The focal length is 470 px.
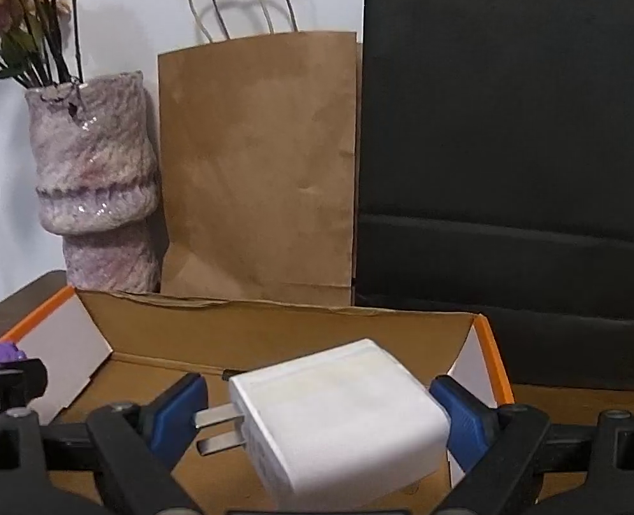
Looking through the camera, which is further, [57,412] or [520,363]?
[520,363]

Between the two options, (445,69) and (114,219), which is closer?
(445,69)

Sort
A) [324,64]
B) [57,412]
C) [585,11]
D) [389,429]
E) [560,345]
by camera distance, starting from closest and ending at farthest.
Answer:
[389,429] < [585,11] < [57,412] < [560,345] < [324,64]

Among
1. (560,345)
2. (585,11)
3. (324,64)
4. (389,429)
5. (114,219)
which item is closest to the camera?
(389,429)

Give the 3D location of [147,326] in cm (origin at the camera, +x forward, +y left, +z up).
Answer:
(36.8, 13.9, -5.6)

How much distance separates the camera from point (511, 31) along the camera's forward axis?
0.279 metres

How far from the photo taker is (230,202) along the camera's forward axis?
16.68 inches

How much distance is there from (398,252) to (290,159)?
0.399ft

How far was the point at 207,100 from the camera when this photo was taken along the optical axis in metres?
0.415

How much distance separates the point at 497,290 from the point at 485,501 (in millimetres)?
300

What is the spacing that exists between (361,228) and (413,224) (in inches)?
1.52

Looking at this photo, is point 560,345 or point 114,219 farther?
point 114,219

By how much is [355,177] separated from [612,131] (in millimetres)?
209

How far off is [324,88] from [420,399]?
310mm

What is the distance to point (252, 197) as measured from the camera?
0.411 metres

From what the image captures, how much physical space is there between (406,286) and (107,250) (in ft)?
0.972

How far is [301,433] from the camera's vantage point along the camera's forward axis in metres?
0.111

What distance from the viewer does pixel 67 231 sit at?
1.363ft

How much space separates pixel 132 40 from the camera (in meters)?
0.462

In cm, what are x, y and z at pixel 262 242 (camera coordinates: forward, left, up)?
(41.8, 4.8, 1.3)

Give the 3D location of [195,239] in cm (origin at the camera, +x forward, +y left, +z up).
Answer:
(46.1, 12.1, 1.8)

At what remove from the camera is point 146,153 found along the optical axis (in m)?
0.449

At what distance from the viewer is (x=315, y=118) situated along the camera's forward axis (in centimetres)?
38.1
